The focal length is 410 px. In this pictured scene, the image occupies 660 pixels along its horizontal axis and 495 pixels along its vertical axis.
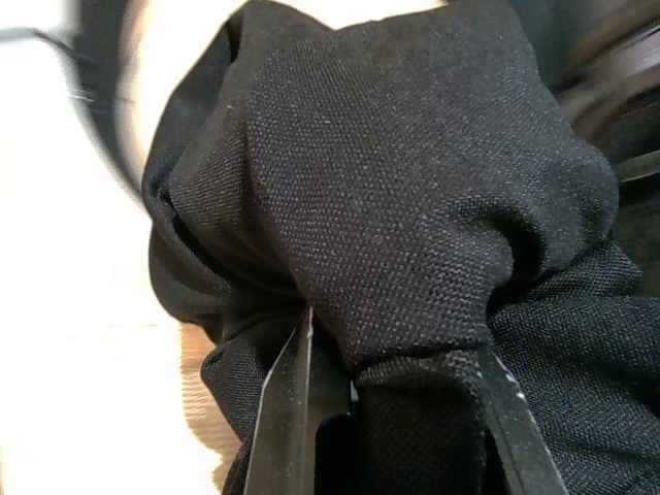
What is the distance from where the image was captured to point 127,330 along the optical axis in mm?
253

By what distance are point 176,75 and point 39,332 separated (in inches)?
8.20

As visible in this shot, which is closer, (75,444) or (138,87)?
(75,444)

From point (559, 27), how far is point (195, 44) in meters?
0.289

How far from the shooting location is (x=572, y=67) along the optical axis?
33.5 cm

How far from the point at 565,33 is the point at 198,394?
393mm

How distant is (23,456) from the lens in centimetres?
18.0

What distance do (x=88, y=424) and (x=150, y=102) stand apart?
232 mm

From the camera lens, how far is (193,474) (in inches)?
9.59

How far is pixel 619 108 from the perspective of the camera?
1.090ft

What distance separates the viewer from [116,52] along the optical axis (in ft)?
1.009

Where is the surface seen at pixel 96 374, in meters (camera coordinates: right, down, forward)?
(-0.148, 0.078, 0.253)

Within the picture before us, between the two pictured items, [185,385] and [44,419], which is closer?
[44,419]

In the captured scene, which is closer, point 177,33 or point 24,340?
point 24,340

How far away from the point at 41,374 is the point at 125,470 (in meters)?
0.074

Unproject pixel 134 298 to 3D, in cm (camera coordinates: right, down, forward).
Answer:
(-12.6, 3.1, 25.9)

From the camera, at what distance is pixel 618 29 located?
304mm

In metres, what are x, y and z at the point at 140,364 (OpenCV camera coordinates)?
(-0.127, 0.076, 0.270)

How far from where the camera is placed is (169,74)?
0.314 meters

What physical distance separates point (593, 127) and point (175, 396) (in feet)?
1.316

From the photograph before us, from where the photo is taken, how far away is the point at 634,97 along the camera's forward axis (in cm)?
32.2
